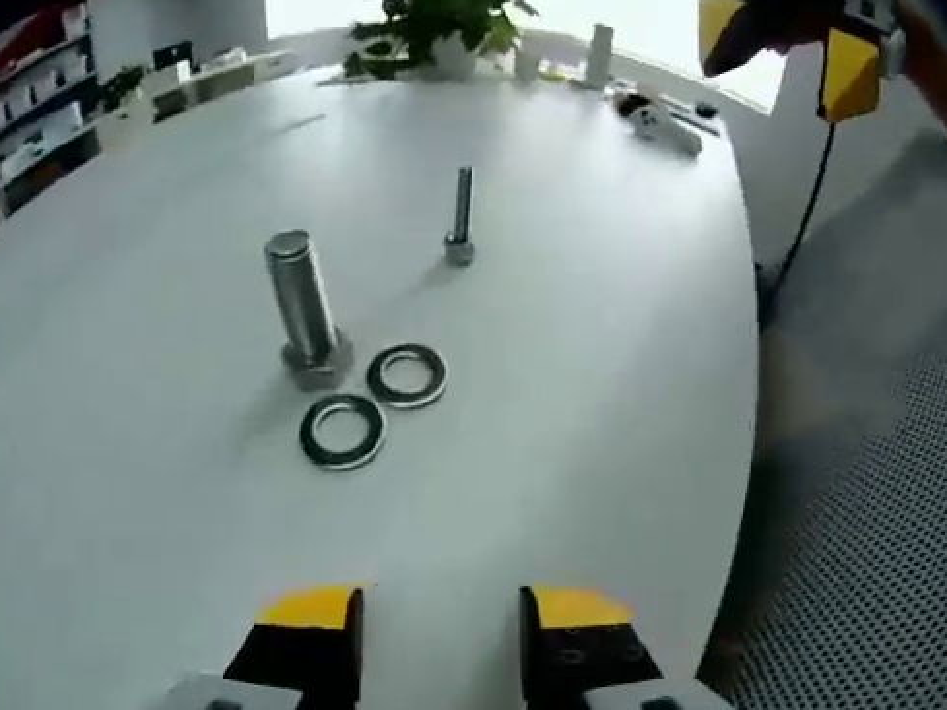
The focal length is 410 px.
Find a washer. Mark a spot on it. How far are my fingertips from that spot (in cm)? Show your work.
Where the fingertips would meet: at (426, 563), depth ≈ 12.4 cm
Washer: at (394, 398), depth ≈ 17.2 cm
Ahead = object depth - fingertip depth = 17.2 - 12.4 = 4.8 cm
Right of the fingertips ≈ -1.4 cm
Down from the fingertips ≈ -5.3 cm
Straight-line distance = √(ahead² + right² + down²) = √(4.8² + (-1.4)² + (-5.3)²) = 7.3 cm
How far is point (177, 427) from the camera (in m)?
0.160
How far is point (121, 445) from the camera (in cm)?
15.3
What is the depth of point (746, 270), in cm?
26.9
